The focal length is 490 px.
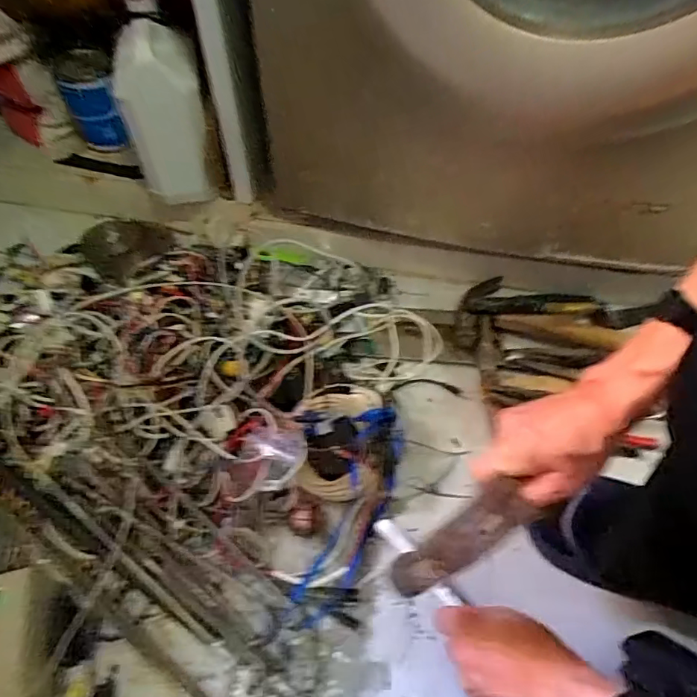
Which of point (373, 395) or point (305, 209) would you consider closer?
point (373, 395)

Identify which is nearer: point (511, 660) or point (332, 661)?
point (511, 660)

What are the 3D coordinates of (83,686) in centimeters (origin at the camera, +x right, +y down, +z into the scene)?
(-25.6, 32.6, 48.4)

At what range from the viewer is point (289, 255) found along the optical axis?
73.3cm

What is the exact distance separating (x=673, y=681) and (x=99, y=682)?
49.4 centimetres

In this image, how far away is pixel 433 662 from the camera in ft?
1.65

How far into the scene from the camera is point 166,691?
1.584 feet

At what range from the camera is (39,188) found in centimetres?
79.7

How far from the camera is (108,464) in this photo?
551mm

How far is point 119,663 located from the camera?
0.50m

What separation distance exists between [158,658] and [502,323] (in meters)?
0.56

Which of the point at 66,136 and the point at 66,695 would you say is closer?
the point at 66,695

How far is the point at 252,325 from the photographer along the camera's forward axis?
2.232 feet

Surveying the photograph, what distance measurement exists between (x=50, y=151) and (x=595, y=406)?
936mm

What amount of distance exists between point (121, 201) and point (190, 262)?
17.9 centimetres

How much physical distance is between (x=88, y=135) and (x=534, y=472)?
86.8 centimetres

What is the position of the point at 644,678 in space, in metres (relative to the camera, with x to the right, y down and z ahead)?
(0.193, 0.215, 0.328)

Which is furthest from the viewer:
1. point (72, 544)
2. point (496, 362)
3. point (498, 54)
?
point (496, 362)

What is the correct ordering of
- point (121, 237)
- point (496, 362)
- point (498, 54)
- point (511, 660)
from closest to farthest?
point (511, 660) → point (498, 54) → point (496, 362) → point (121, 237)

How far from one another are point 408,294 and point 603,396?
392 mm

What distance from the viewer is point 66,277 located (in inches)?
28.72

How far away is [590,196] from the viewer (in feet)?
1.82

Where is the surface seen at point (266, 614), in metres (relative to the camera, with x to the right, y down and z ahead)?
(-0.084, 0.273, 0.513)
